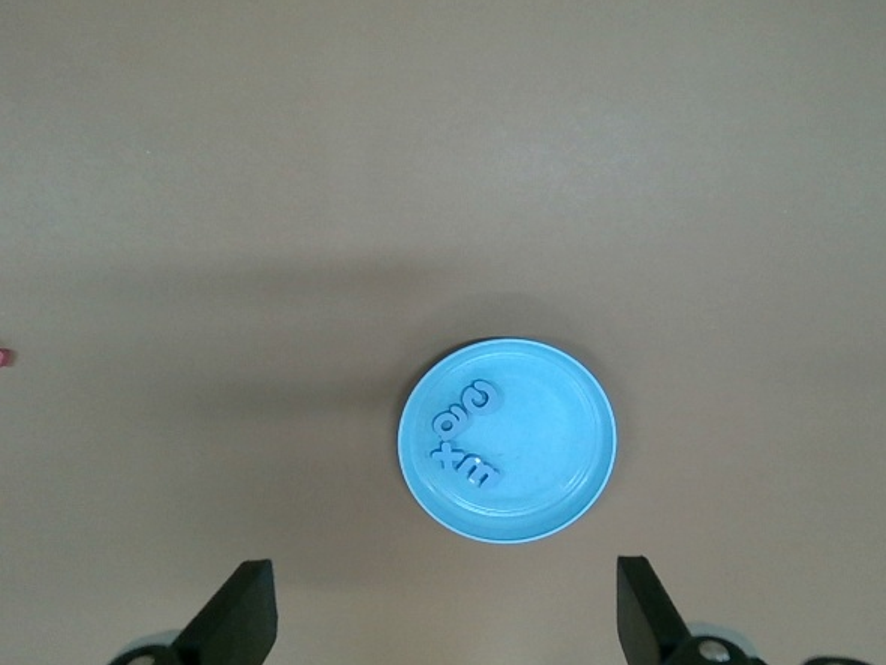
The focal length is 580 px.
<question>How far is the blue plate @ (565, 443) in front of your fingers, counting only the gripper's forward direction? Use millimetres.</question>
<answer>377</answer>
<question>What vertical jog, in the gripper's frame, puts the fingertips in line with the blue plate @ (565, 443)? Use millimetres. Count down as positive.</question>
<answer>66</answer>
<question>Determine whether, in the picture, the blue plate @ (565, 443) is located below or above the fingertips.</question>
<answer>above</answer>
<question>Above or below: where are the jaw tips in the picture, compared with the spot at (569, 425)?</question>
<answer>below</answer>
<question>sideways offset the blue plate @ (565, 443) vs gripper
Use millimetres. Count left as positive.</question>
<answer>-91</answer>
